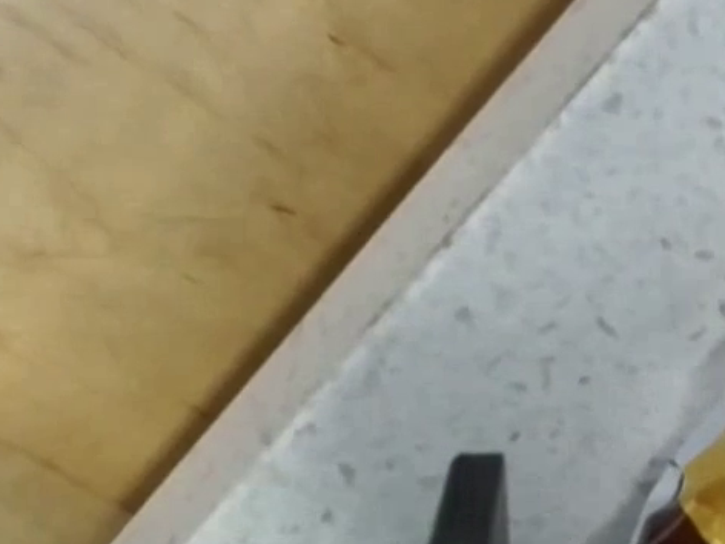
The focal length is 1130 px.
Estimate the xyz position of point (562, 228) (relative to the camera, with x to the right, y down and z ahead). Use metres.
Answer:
(0.030, -0.007, 0.167)

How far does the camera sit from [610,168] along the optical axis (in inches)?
6.46

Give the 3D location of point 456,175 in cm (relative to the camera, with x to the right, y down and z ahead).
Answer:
(1.5, -1.6, 18.6)

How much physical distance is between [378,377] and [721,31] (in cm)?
7.2

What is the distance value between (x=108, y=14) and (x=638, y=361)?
188 millimetres

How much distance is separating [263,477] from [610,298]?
6.0 cm

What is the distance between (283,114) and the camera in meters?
0.321

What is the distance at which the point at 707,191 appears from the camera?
166 millimetres

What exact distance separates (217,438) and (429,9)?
0.499 feet

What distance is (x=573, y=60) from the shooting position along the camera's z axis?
17.2cm

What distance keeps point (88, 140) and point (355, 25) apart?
0.251ft

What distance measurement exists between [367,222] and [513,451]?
0.160m

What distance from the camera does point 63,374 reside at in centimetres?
34.5

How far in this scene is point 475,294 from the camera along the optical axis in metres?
0.170

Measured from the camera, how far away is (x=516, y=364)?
17.4 centimetres

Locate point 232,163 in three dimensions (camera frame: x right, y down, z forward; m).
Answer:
(-0.034, -0.029, 0.326)

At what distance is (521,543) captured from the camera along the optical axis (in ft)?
0.608

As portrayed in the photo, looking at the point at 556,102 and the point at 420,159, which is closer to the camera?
the point at 556,102

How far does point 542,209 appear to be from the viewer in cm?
16.6

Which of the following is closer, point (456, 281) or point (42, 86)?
point (456, 281)

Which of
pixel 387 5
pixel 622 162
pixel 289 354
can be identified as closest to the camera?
pixel 622 162

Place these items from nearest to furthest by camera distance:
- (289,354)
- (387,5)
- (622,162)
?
(622,162), (289,354), (387,5)

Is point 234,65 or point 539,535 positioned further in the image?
point 234,65
